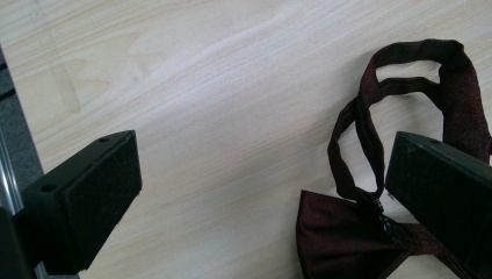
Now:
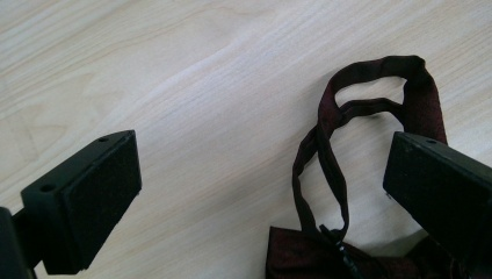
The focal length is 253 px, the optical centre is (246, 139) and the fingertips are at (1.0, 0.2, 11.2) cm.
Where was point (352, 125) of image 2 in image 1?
[386, 102]
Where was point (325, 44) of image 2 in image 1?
[366, 25]
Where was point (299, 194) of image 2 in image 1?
[339, 158]
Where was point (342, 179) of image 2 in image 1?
[381, 148]
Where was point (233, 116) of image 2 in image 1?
[274, 85]
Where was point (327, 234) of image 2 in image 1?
[364, 193]
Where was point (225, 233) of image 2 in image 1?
[258, 193]
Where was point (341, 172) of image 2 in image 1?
[380, 141]
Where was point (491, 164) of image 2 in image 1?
out of view
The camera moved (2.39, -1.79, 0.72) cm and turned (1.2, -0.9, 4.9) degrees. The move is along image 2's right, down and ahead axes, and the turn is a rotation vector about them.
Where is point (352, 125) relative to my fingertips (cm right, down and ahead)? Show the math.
Same point in image 1: (386, 102)
Lens distortion: small
With the camera's turn undone = (386, 102) rotated by (-1.2, 0.9, -4.9) degrees = (387, 95)
Parallax in x = 387 − 352 = 35 px
Pixels from centre = 387 − 246 = 141 px
Depth = (focal length × move right − pixels from centre × move ahead) ÷ parallax = (253 × 2.39 − 141 × 0.72) ÷ 35 = (604.67 − 101.52) ÷ 35 = 503.15 ÷ 35 = 14.4 cm
Right of the camera = (x − centre x) × depth ÷ focal length = (352 − 246) × 14.4 ÷ 253 = 6.0 cm
Down from the camera = (y − centre y) × depth ÷ focal length = (125 − 139) × 14.4 ÷ 253 = -0.8 cm
From the fingertips = (right, down, depth) − fingertips = (6.0, -0.8, 14.4) − (1.0, 0.2, 11.2) = (5.0, -1.0, 3.2) cm
Between the fingers? no
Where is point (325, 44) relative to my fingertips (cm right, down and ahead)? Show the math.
Same point in image 1: (366, 25)
Lens distortion: small
With the camera's turn undone = (366, 25) rotated by (-1.2, 0.9, -4.9) degrees = (360, 21)
Parallax in x = 360 − 325 = 35 px
Pixels from centre = 360 − 246 = 114 px
Depth = (focal length × move right − pixels from centre × move ahead) ÷ parallax = (253 × 2.39 − 114 × 0.72) ÷ 35 = (604.67 − 82.08) ÷ 35 = 522.59 ÷ 35 = 14.9 cm
Right of the camera = (x − centre x) × depth ÷ focal length = (325 − 246) × 14.9 ÷ 253 = 4.7 cm
Down from the camera = (y − centre y) × depth ÷ focal length = (44 − 139) × 14.9 ÷ 253 = -5.6 cm
From the fingertips = (right, down, depth) − fingertips = (4.7, -5.6, 14.9) − (1.0, 0.2, 11.2) = (3.7, -5.8, 3.7) cm
Between the fingers? no
